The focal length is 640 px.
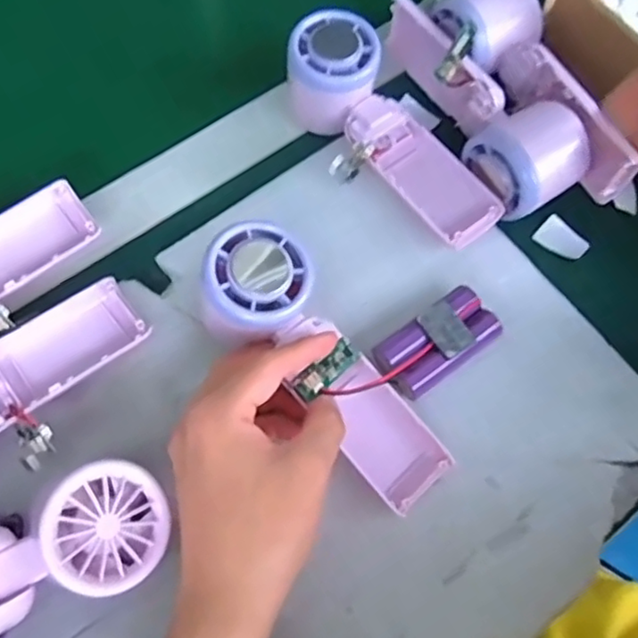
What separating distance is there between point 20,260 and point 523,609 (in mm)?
325

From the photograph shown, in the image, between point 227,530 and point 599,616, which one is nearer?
point 227,530

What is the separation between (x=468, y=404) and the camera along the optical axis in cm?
34.8

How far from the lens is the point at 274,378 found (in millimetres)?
298

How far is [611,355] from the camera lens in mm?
369

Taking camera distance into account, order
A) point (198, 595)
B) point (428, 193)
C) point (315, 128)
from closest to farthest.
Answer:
point (198, 595)
point (428, 193)
point (315, 128)

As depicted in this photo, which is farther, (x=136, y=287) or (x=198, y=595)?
(x=136, y=287)

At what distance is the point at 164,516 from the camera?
28.3 centimetres

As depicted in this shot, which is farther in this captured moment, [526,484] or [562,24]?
[562,24]

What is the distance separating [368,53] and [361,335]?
0.17 m

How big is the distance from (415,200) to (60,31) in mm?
627

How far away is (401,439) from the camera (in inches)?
13.28

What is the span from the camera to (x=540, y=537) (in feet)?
1.09

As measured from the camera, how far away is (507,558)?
1.078ft

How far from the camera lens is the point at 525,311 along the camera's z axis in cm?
36.8

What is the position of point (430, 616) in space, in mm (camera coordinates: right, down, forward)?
(54, 146, 317)

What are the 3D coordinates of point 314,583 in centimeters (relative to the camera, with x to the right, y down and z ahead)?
(-0.2, 13.0, 31.6)

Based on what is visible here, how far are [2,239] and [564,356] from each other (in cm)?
32.7

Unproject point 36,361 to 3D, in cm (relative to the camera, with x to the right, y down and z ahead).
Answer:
(-15.1, 2.3, 33.5)

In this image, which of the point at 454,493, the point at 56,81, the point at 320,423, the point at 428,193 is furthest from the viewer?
the point at 56,81

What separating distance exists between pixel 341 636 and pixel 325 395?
4.51 inches

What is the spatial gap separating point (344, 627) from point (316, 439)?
97 mm

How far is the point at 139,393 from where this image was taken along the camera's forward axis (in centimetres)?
34.4
